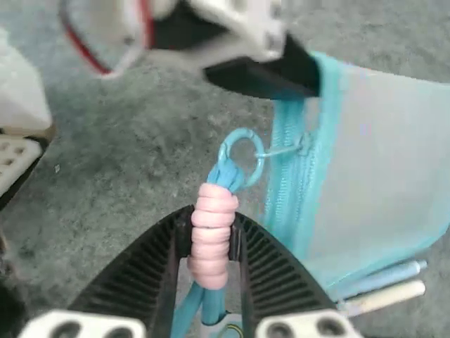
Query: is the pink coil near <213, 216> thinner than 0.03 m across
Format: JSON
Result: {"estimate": true}
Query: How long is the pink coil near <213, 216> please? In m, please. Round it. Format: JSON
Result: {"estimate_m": 0.04}
